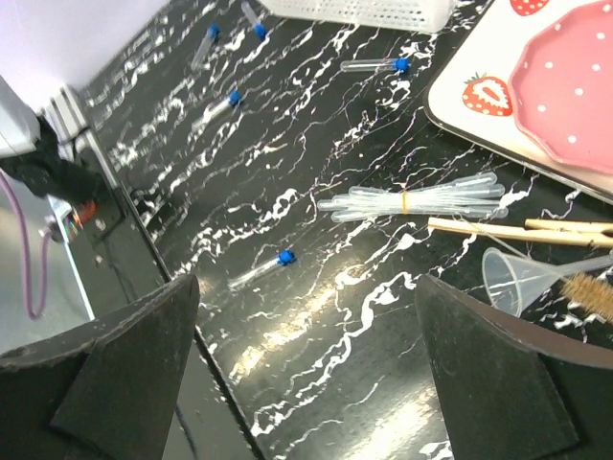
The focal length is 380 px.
The lateral move that lines the hand up with the strawberry-print tray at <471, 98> is 7.1 inches right.
The blue-capped tube at <283, 258> lies to the gripper's left.
Relative to the gripper, the white basket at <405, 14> is on the right.
